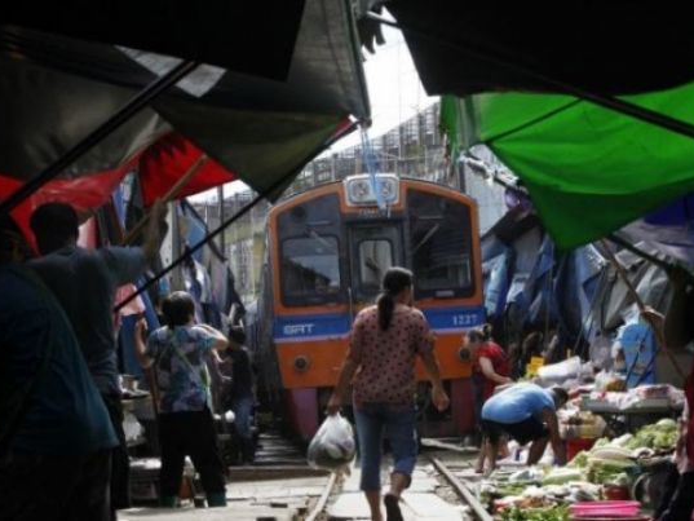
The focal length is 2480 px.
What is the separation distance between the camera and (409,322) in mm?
15906

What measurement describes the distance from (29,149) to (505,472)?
12.4 metres

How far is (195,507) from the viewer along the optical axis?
17807 millimetres

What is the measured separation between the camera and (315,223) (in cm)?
3315

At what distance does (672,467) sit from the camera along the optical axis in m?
15.5

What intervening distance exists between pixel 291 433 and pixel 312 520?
15731 mm

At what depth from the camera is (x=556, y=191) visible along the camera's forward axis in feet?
36.3

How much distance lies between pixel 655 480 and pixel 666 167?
301 inches

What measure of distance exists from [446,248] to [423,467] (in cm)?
442

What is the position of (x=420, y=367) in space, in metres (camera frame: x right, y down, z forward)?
(0.93, 1.35, 31.28)

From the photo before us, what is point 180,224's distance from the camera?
3230 centimetres

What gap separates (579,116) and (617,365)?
1787 cm

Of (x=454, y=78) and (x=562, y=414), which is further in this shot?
(x=562, y=414)

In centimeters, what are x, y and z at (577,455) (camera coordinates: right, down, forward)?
(200, 170, 2158)

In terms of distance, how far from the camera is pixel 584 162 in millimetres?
10812

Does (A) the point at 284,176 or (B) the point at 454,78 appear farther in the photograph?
(A) the point at 284,176

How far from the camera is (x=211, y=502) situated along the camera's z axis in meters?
16.7

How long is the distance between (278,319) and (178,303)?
50.8ft

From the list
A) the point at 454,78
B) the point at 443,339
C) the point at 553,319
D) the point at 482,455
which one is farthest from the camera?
the point at 553,319

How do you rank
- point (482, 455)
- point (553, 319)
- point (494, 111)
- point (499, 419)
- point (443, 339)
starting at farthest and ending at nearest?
point (553, 319), point (443, 339), point (482, 455), point (499, 419), point (494, 111)

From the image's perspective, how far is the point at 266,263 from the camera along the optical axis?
114ft

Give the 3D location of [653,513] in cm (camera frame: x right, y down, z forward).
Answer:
(211, 175, 1713)

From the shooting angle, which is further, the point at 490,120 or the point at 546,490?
the point at 546,490
